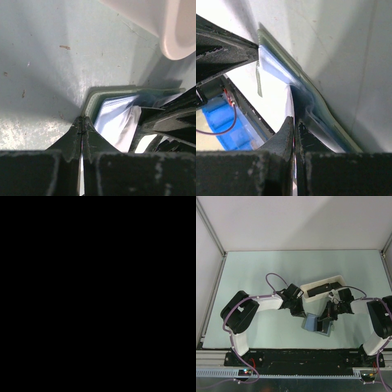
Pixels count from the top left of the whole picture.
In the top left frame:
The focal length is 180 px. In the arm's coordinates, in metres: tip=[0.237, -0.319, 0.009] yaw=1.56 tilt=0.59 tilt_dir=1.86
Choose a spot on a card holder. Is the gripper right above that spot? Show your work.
Card holder: at (114, 112)
Spot straight below the gripper: (80, 118)
Error right in the picture ~ 0.035 m
Error up in the picture ~ -0.008 m (measured parallel to the ground, though from here the point appears above the landing spot)
Picture right, in the arm's axes = (cos(yaw), sin(yaw)) = (cos(1.56), sin(1.56)) = (0.011, 1.000)
Picture up, in the arm's axes = (-sin(yaw), cos(yaw)) = (-1.000, 0.011)
Move = error right * picture right + error up * picture up = 0.035 * (0.011, 1.000) + (-0.008) * (-1.000, 0.011) = (0.008, 0.035) m
New position = tip + move = (0.237, -0.319) + (0.008, 0.035) = (0.245, -0.284) m
Distance to move = sqrt(0.008**2 + 0.035**2) = 0.036 m
Lined up (within 0.02 m)? 0.036 >= 0.02, so no
